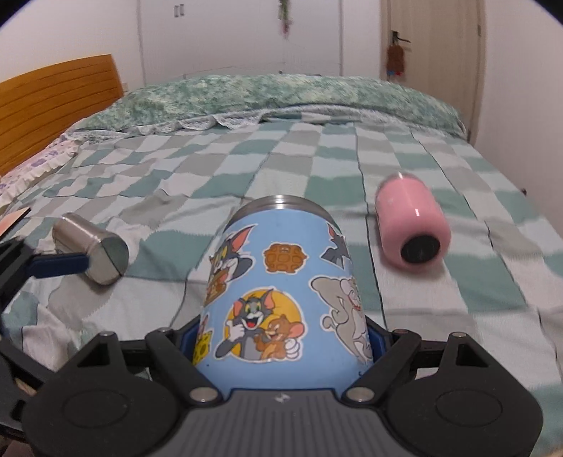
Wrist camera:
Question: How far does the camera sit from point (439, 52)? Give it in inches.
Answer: 57.2 in

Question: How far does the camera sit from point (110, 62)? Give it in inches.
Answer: 55.7 in

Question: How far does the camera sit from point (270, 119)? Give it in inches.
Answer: 33.2 in

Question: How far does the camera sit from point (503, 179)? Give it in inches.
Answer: 18.1 in

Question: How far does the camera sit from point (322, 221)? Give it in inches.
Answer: 4.9 in

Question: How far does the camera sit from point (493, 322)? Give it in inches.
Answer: 7.6 in

